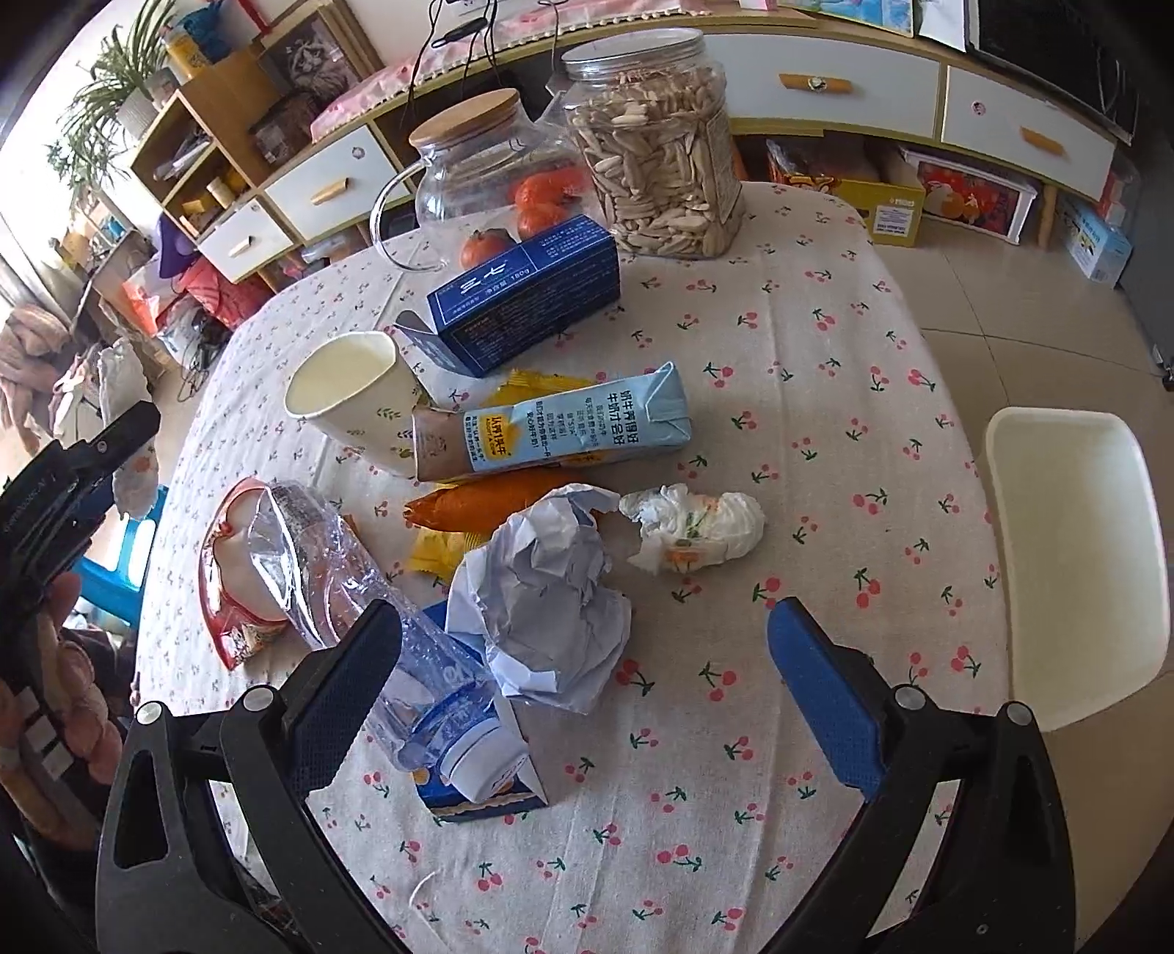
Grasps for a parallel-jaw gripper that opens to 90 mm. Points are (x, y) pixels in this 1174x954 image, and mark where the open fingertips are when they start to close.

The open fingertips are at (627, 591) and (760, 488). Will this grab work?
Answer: Yes

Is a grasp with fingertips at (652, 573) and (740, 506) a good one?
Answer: No

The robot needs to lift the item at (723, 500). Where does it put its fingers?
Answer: [[616, 586], [762, 481]]

